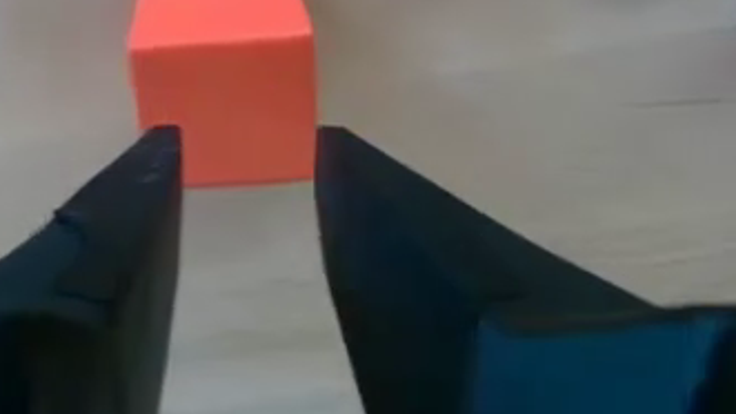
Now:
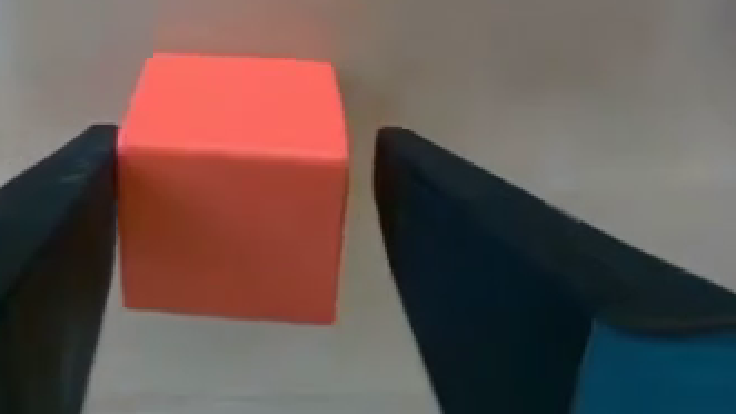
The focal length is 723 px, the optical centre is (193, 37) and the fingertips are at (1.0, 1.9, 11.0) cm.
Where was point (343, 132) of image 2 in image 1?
[306, 16]
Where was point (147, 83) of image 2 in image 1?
[142, 12]
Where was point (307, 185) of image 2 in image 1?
[282, 59]
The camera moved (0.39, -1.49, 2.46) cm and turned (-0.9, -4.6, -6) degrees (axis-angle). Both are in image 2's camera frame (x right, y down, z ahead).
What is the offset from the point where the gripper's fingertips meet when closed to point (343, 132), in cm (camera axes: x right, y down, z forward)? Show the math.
In image 1: (306, 16)
Lens distortion: small
With the camera's turn undone = (306, 16) rotated by (0.9, 4.6, 6) degrees = (369, 19)
Shift in y = 19 - 132 = -113 px
Pixels from centre = 19 - 37 = -18 px
Depth = (focal length · move down - pixels from centre · move ahead) / shift = (723 · (-1.49) - (-18) · 2.46) / (-113) = (-1077.27 - (-44.28)) / (-113) = -1032.99 / (-113) = 9.1 cm
Right of the camera = (x - centre x) · depth / focal length = (343 - 193) · 9.1 / 723 = 1.9 cm
Down from the camera = (y - centre y) · depth / focal length = (132 - 37) · 9.1 / 723 = 1.2 cm
From the fingertips = (right, down, depth) - fingertips = (1.9, 1.2, 9.1) - (1.0, 1.9, 11.0) = (0.9, -0.7, -1.9) cm
Between the fingers? maybe
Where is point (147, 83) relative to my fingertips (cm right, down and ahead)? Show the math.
In image 1: (142, 12)
Lens distortion: small
With the camera's turn undone = (142, 12) rotated by (0.9, 4.6, 6) degrees = (203, -1)
Shift in y = -1 - 83 = -84 px
Pixels from centre = -1 - 37 = -38 px
Depth = (focal length · move down - pixels from centre · move ahead) / shift = (723 · (-1.49) - (-38) · 2.46) / (-84) = (-1077.27 - (-93.48)) / (-84) = -983.79 / (-84) = 11.7 cm
Right of the camera = (x - centre x) · depth / focal length = (147 - 193) · 11.7 / 723 = -0.7 cm
Down from the camera = (y - centre y) · depth / focal length = (83 - 37) · 11.7 / 723 = 0.7 cm
From the fingertips = (right, down, depth) - fingertips = (-0.7, 0.7, 11.7) - (1.0, 1.9, 11.0) = (-1.7, -1.2, 0.7) cm
Between the fingers? maybe
